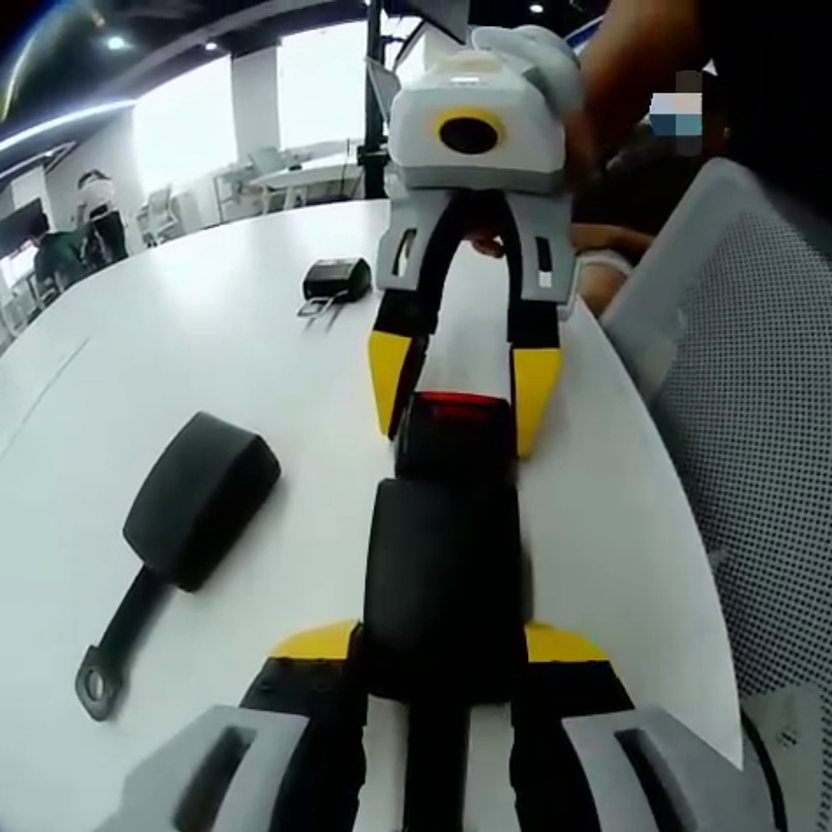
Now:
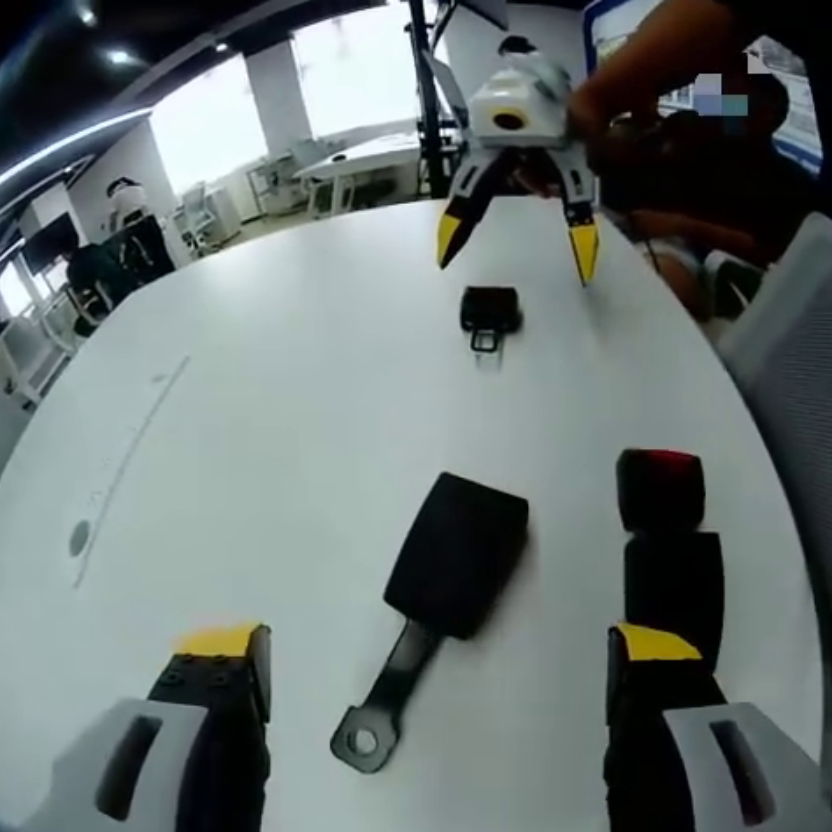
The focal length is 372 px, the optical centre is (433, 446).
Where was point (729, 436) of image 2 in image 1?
[592, 400]
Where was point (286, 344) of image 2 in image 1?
[160, 321]
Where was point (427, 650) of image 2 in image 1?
[160, 599]
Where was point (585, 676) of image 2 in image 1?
hidden
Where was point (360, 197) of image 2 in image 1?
hidden
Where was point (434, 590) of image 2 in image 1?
[154, 523]
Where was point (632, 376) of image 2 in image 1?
[473, 338]
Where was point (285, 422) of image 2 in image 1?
[130, 384]
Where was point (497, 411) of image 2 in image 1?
[303, 369]
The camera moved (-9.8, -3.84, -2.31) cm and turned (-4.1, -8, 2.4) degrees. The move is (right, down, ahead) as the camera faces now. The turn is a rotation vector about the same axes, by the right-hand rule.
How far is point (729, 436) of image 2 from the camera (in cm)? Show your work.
In image 1: (592, 400)
Lens distortion: too large to triangulate
Depth ≈ 21.1 cm
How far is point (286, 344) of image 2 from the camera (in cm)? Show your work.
In image 1: (160, 321)
Lens distortion: too large to triangulate
Depth ≈ 34.2 cm
